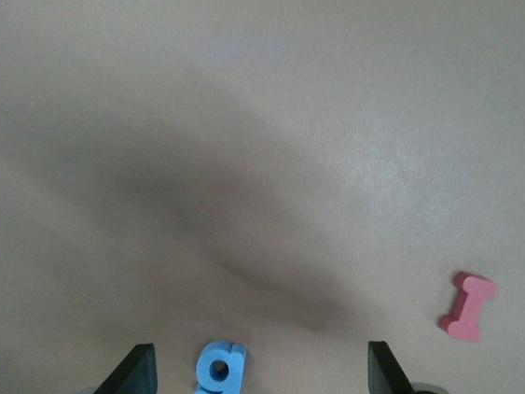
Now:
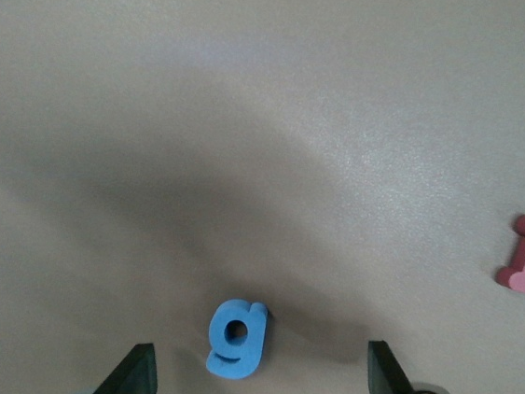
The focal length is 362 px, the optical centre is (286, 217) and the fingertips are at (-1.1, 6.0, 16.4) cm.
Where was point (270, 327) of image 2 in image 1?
[248, 364]
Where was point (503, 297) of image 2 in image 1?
[443, 340]
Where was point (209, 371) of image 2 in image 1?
out of view
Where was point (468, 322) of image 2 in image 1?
[415, 360]
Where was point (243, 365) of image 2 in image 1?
out of view
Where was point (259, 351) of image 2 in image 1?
[238, 386]
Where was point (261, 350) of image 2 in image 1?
[240, 385]
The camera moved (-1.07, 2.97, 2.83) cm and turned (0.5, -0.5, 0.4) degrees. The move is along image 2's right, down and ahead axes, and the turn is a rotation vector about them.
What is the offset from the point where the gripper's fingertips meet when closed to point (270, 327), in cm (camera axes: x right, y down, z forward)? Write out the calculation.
Match in image 1: (248, 364)
Lens distortion: small
Corrected for the turn = (248, 364) rotated by (-0.5, 0.5, -0.4) degrees = (252, 368)
Parallax in y = 368 - 327 = 41 px
Pixels from centre = 368 - 217 = 151 px
Depth = (focal length * move down - pixels from centre * move ahead) / parallax = (362 * 2.97 - 151 * 2.83) / 41 = (1075.14 - 427.33) / 41 = 647.81 / 41 = 15.8 cm
Right of the camera = (x - centre x) * depth / focal length = (270 - 286) * 15.8 / 362 = -0.7 cm
Down from the camera = (y - centre y) * depth / focal length = (327 - 217) * 15.8 / 362 = 4.8 cm
From the fingertips = (right, down, depth) - fingertips = (-0.7, 4.8, 15.8) - (-1.1, 6.0, 16.4) = (0.4, -1.2, -0.6) cm
Between the fingers? maybe
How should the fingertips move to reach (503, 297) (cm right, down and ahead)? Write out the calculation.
Match in image 1: (443, 340)
Lens distortion: small
Corrected for the turn = (443, 340) rotated by (-0.5, 0.5, -0.4) degrees = (448, 343)
Parallax in x = 448 - 503 = -55 px
Pixels from centre = 448 - 286 = 162 px
Depth = (focal length * move right - pixels from centre * move ahead) / parallax = (362 * (-1.07) - 162 * 2.83) / (-55) = (-387.34 - 458.46) / (-55) = -845.8 / (-55) = 15.4 cm
Right of the camera = (x - centre x) * depth / focal length = (503 - 286) * 15.4 / 362 = 9.2 cm
Down from the camera = (y - centre y) * depth / focal length = (297 - 217) * 15.4 / 362 = 3.4 cm
From the fingertips = (right, down, depth) - fingertips = (9.2, 3.4, 15.4) - (-1.1, 6.0, 16.4) = (10.3, -2.6, -1.0) cm
Between the fingers? no
